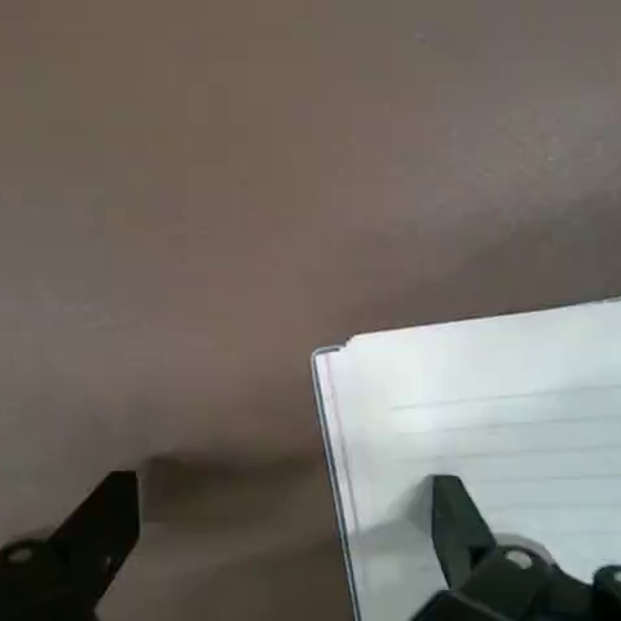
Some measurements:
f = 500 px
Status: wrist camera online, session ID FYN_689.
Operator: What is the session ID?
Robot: The session ID is FYN_689.
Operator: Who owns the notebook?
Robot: Can't tell from the photo.
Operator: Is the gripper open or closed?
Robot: Open
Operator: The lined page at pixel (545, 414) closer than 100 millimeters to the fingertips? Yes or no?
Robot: Yes.
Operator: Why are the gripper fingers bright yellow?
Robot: They aren't; they're black.
